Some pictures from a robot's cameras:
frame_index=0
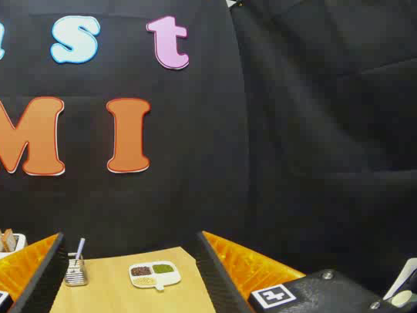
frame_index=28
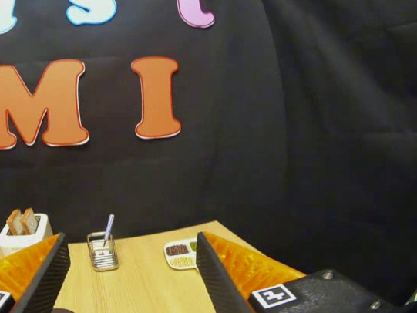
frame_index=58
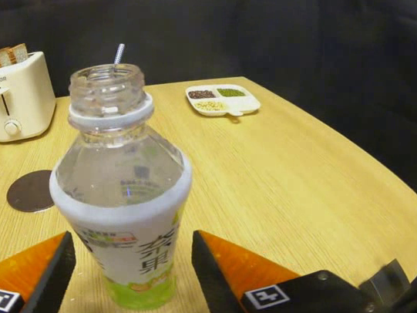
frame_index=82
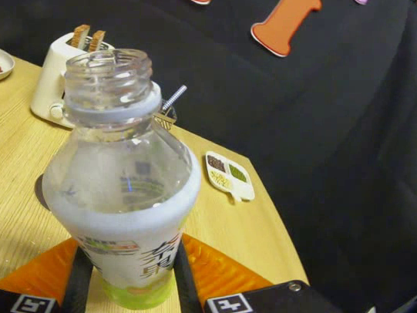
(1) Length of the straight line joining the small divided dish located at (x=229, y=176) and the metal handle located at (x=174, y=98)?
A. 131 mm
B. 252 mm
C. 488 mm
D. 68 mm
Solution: B
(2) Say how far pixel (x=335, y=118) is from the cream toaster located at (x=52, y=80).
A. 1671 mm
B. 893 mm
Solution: B
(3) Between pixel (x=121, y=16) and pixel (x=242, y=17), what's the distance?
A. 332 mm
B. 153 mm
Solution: A
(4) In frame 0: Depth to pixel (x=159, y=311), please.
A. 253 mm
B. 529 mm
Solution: B
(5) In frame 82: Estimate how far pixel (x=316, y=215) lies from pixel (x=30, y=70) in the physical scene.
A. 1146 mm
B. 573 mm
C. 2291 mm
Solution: A
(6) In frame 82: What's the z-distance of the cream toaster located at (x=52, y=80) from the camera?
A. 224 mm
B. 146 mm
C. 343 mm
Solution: C
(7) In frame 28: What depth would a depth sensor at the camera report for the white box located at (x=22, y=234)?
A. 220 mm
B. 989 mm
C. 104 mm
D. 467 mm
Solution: D
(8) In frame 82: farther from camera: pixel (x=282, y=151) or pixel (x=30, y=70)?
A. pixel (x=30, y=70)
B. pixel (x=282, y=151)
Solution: B
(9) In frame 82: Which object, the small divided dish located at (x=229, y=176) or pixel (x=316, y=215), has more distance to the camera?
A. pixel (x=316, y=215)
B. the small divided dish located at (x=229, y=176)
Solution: A
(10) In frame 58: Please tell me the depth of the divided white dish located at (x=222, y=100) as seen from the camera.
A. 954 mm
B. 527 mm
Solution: B
